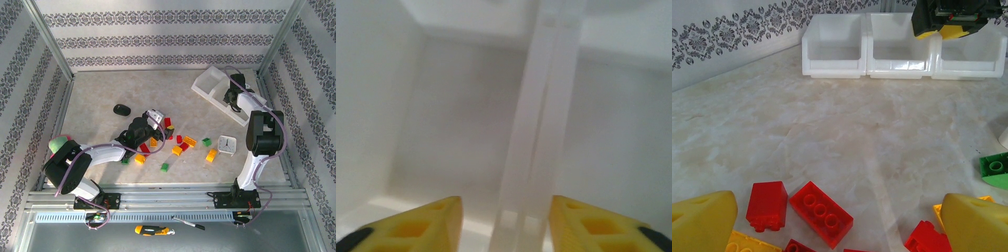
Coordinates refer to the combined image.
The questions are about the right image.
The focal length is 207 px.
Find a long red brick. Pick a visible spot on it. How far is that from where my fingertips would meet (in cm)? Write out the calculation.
Where the fingertips would meet: pixel (838, 203), depth ≈ 9.4 cm
Long red brick: pixel (821, 213), depth ≈ 21.2 cm
Forward = object depth − fingertip depth = 21.2 − 9.4 = 11.8 cm
Right of the fingertips ≈ -1.6 cm
Down from the fingertips ≈ 5.5 cm
Straight-line distance = √(forward² + right² + down²) = √(11.8² + (-1.6)² + 5.5²) = 13.1 cm
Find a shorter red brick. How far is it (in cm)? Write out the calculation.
Position in the image: (767, 205)
Edges: (764, 230), (769, 182)
Span in the image = √((769 − 764)² + (230 − 182)²) = 48 px
Physical span ≈ 5.0 cm
Depth = focal length × physical span / span in the image = 207 × 5.0 / 48 = 21.6 cm
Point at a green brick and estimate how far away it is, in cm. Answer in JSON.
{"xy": [997, 168], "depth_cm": 24.6}
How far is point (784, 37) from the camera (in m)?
0.525
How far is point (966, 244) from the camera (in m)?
0.077
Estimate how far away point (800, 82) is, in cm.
42.0
